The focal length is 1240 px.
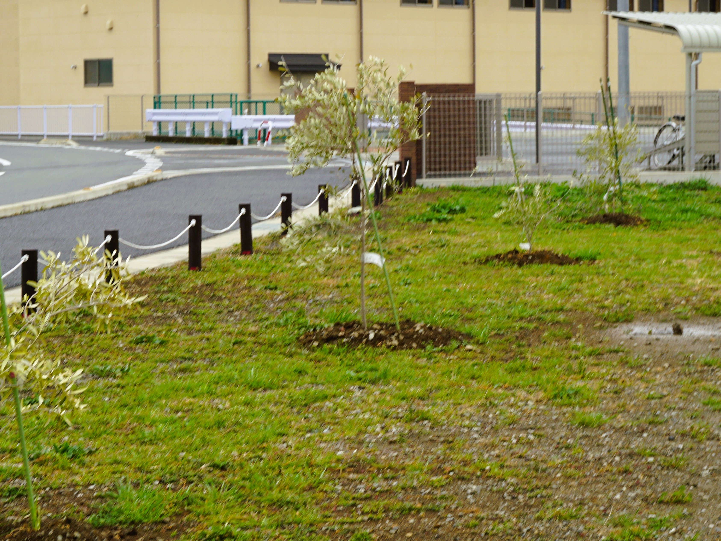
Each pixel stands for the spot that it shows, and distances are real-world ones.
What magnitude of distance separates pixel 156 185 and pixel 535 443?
16220 mm

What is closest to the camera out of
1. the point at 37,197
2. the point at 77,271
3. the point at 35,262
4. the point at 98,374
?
the point at 77,271

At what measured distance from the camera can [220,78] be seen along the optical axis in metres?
40.7

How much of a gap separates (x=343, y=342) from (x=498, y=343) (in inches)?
45.4

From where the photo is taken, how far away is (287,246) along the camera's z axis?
9481 millimetres

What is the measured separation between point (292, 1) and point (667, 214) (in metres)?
26.4

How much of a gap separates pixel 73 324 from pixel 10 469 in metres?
3.75

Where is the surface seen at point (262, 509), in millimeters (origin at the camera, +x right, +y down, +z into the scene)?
(-442, 1079, 5648)

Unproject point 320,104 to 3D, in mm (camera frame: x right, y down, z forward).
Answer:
(-299, -1240, 9216)

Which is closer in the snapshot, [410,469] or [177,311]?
[410,469]

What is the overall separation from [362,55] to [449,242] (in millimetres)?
29074

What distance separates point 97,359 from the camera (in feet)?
28.5

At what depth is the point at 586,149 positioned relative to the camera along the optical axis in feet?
55.8

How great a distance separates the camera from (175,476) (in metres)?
6.10

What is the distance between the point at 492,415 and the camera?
725 cm

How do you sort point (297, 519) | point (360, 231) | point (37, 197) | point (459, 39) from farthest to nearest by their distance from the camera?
point (459, 39) > point (37, 197) > point (360, 231) > point (297, 519)

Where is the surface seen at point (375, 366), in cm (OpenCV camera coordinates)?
(10, 65, 843)

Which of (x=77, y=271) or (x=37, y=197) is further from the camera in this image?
(x=37, y=197)

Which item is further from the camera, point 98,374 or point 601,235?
point 601,235

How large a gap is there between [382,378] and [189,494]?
251 cm

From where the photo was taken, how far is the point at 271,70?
41476mm

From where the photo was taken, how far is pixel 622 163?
17.1m

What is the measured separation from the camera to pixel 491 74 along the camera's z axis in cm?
4590
